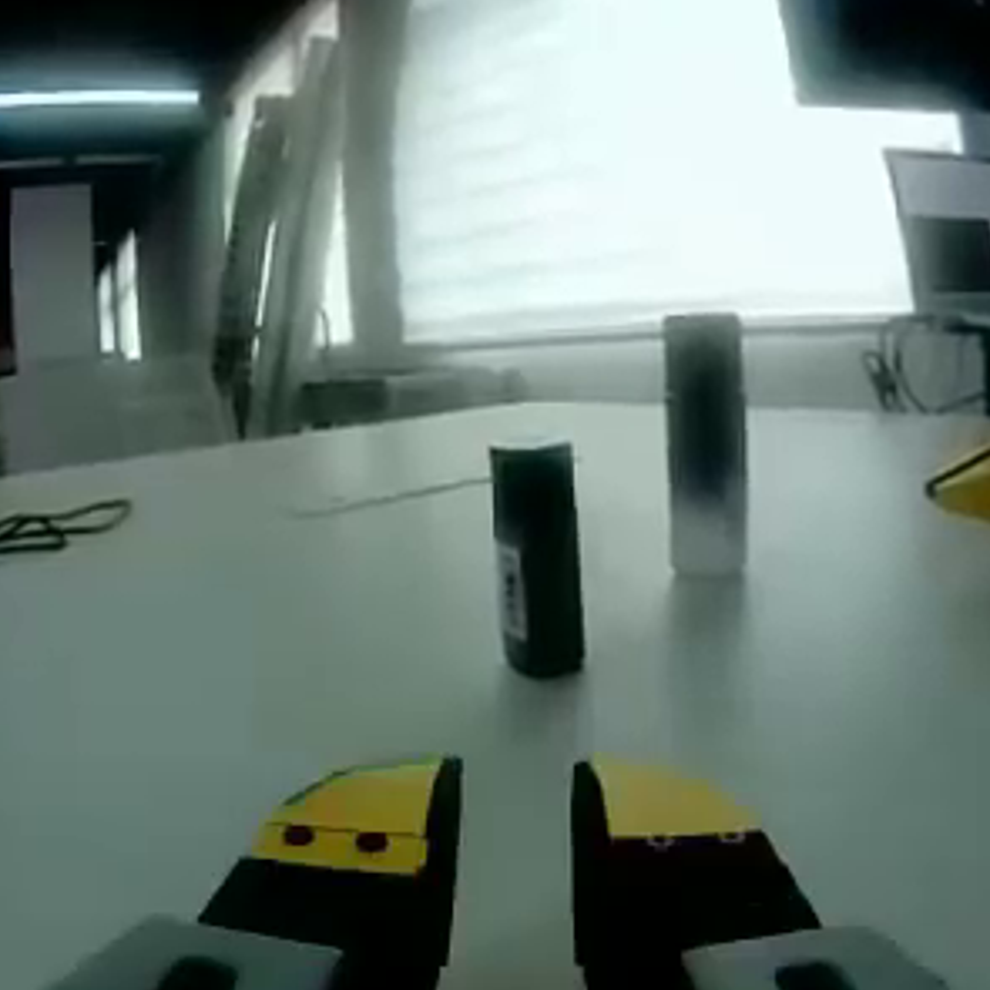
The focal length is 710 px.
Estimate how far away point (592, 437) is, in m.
0.824
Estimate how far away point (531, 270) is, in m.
1.882
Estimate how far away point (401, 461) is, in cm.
76.4
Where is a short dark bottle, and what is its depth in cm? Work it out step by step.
Location: (538, 558)
Edges: (498, 564), (579, 560)
Apparent size = sqrt((579 - 498)^2 + (564 - 560)^2) = 81 px
Physical size ≈ 2.7 cm
Distance = focal length * physical size / apparent size = 710 * 2.7 / 81 = 23.7 cm
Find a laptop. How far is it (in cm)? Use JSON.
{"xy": [988, 236], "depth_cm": 83.4}
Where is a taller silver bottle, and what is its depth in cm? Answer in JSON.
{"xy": [706, 441], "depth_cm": 30.9}
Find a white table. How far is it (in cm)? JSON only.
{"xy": [68, 783], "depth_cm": 16.8}
